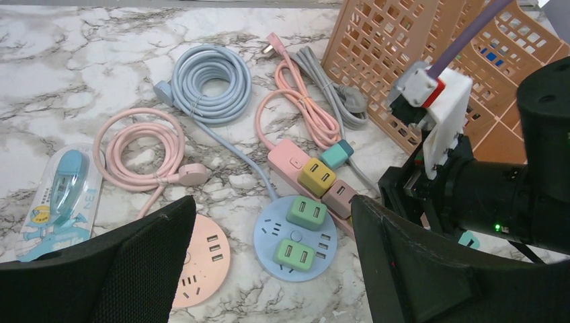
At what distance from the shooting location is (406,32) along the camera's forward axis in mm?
341

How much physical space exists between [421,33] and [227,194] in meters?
0.313

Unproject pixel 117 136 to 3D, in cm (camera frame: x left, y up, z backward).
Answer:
(23.1, 4.0, -39.4)

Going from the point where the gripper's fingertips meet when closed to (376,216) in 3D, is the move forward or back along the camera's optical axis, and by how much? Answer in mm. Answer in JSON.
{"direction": "back", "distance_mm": 37}

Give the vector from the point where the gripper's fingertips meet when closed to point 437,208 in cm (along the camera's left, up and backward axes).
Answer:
(-12.3, -1.5, -7.5)

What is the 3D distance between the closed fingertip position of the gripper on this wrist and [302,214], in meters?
0.191

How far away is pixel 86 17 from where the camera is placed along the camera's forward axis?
48.0 centimetres

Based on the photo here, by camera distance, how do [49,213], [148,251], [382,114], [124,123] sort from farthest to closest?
[382,114]
[124,123]
[49,213]
[148,251]

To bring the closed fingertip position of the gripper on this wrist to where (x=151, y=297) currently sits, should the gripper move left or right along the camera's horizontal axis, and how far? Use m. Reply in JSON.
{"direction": "left", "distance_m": 0.039}

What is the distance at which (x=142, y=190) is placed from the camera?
0.383 m

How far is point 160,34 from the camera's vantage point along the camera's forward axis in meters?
0.488

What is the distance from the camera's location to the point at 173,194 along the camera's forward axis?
1.299 feet

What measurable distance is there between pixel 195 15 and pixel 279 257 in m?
0.444

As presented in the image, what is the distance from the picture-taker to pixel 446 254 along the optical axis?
0.074 m

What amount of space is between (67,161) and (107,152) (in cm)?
4.9

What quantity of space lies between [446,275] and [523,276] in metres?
0.021

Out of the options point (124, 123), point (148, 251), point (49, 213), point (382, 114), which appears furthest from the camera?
point (382, 114)

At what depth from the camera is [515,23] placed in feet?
1.771

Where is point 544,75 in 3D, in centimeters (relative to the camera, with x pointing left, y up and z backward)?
(-13.5, 4.7, -15.2)

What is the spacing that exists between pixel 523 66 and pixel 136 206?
641 mm

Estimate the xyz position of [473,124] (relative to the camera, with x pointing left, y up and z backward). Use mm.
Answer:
(-286, 62, -445)

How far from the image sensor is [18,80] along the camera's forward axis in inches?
16.66

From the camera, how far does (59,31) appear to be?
463 millimetres

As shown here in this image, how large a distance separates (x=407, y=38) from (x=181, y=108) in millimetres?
314

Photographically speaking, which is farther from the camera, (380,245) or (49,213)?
(49,213)

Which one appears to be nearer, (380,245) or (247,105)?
(380,245)

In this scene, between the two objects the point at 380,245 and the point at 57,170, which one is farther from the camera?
the point at 57,170
